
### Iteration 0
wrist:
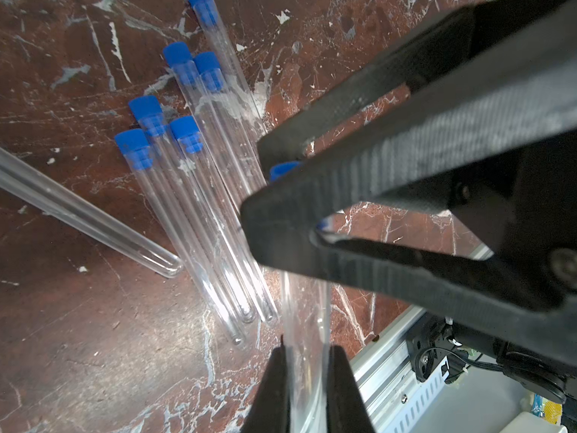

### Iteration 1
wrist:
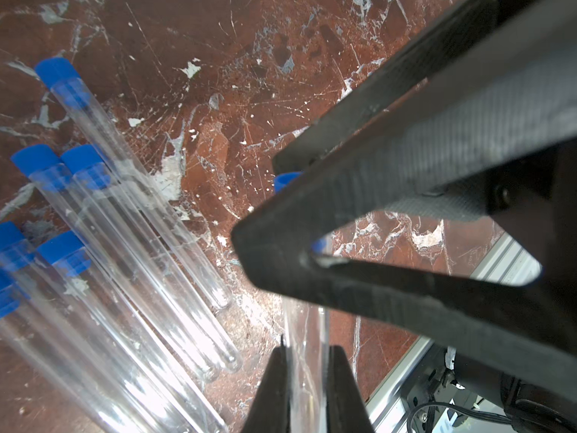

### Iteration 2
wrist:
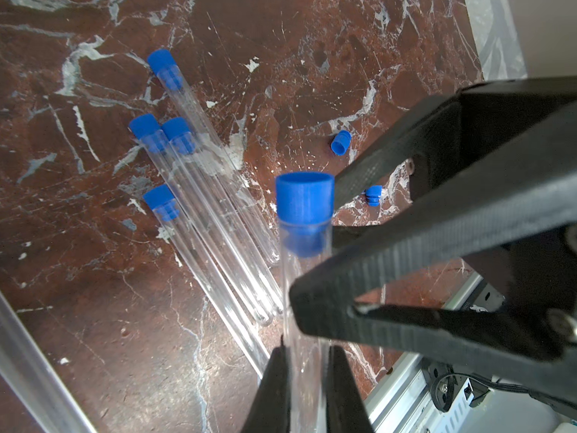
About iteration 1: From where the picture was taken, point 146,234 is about one hundred sixty-five millimetres away.
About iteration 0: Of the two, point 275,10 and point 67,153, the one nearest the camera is point 67,153.
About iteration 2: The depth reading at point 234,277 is one hundred ninety-seven millimetres.
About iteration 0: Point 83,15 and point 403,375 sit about four hundred twenty millimetres from each other.
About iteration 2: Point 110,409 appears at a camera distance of one hundred sixty-one millimetres.
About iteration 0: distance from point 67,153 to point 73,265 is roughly sixty millimetres
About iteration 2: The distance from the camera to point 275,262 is two hundred twelve millimetres.
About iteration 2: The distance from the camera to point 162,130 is one hundred seventy-two millimetres.
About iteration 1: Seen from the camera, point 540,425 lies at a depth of two hundred two millimetres.
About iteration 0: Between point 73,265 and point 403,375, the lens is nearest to point 73,265.
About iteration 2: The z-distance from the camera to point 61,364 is one hundred fifty-three millimetres.
